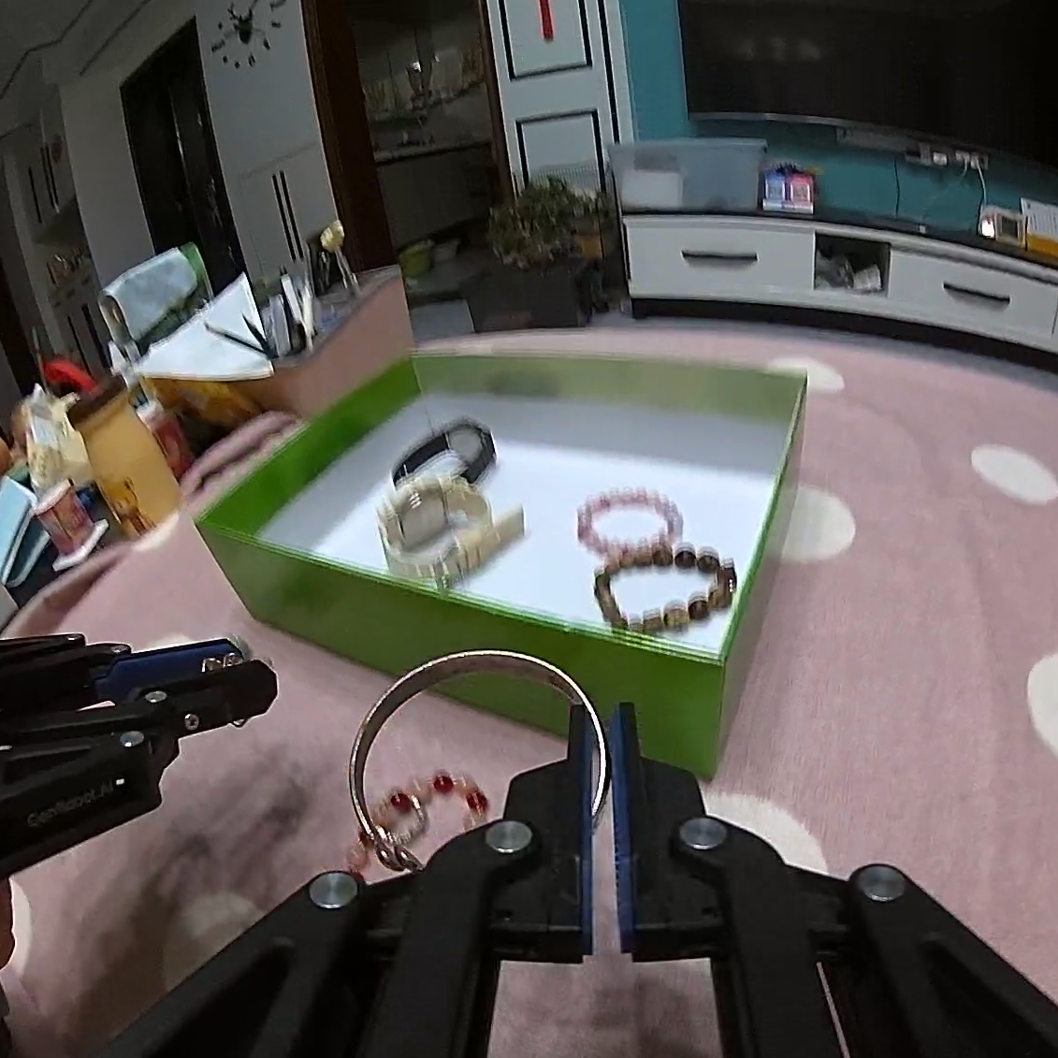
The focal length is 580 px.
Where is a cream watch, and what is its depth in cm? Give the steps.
Position in the image: (417, 514)
Edges: (379, 513), (504, 546)
Apparent size = √((504 - 379)² + (546 - 513)²) = 129 px
Physical size ≈ 7.1 cm
Distance = focal length × physical size / apparent size = 580 × 7.1 / 129 = 31.9 cm
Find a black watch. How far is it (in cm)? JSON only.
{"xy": [464, 438], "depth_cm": 37.5}
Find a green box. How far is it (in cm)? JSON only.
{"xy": [376, 619], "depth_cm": 22.0}
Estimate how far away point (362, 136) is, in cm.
197.8
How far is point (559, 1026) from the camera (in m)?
0.143
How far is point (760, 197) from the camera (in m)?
1.474
